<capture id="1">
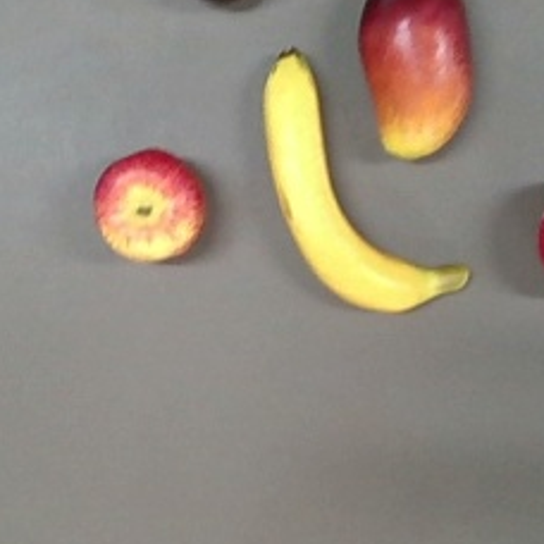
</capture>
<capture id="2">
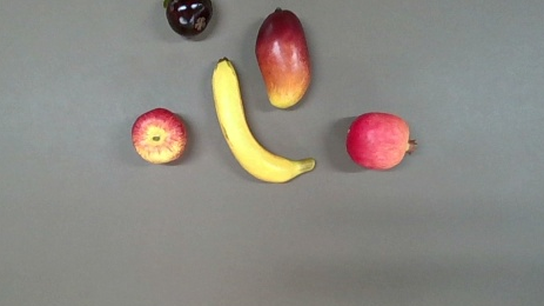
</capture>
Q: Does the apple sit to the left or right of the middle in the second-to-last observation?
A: left
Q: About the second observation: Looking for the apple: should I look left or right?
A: left
